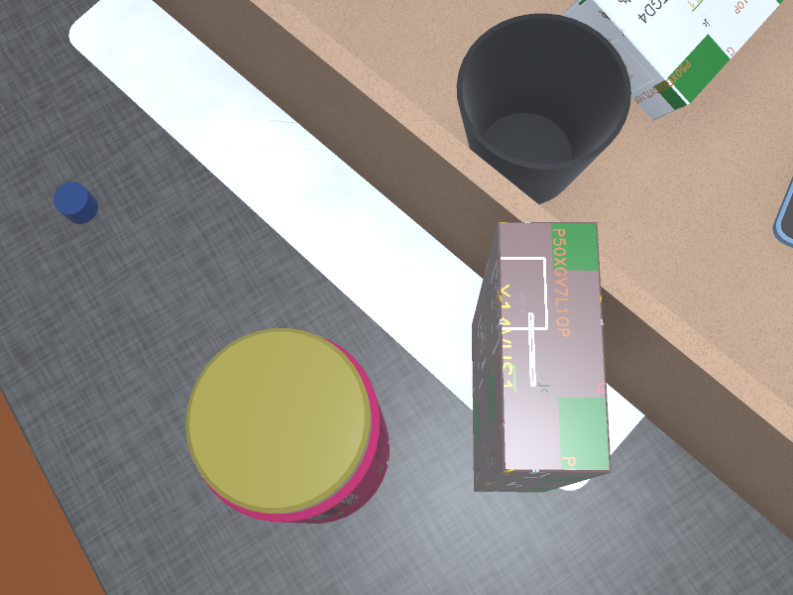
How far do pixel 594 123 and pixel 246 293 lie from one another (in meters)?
0.225

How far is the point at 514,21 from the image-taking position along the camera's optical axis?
0.446 metres

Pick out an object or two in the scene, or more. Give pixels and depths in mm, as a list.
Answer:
- box (539, 360): 308 mm
- cap (75, 202): 501 mm

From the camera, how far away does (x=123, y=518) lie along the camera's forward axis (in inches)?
18.43

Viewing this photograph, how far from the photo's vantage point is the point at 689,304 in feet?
1.602

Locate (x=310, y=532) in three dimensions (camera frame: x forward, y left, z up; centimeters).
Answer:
(46.3, 4.7, -13.0)

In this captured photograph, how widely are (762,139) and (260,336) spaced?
347 millimetres

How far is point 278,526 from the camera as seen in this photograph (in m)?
0.465

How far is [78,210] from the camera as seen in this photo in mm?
500

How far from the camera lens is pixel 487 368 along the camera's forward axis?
37.2 cm

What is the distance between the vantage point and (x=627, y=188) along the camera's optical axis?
0.508 meters

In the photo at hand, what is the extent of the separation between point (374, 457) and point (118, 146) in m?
0.290

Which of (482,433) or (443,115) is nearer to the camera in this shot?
(482,433)

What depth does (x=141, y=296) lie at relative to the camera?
50.2 cm

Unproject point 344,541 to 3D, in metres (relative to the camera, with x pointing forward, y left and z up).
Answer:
(0.461, 0.029, -0.135)

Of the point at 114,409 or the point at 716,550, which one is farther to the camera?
the point at 114,409

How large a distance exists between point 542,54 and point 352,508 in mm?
269

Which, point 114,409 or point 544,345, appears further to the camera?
point 114,409
